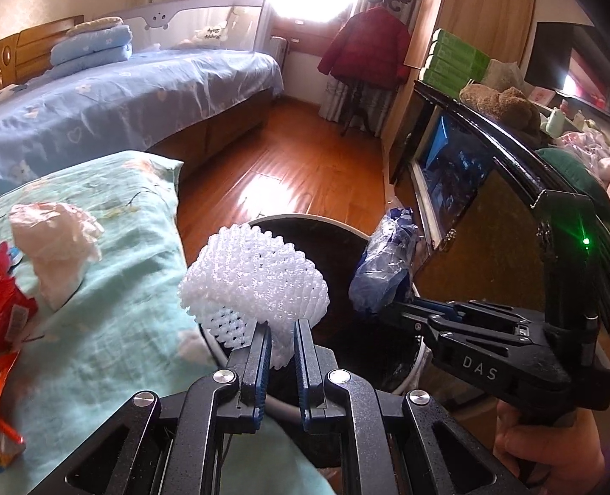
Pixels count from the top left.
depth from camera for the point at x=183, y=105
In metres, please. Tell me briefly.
The point at x=183, y=105 sits 0.68 m from the camera.

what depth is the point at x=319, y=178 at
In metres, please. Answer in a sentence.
Along the camera's viewing axis, the point at x=319, y=178 is 1.30 m out.

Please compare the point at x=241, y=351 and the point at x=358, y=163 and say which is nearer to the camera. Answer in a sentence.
Checking the point at x=241, y=351 against the point at x=358, y=163, the one with less depth is the point at x=241, y=351.

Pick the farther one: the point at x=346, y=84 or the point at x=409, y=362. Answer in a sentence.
Ranking the point at x=346, y=84 and the point at x=409, y=362 by depth, the farther comes out as the point at x=346, y=84.

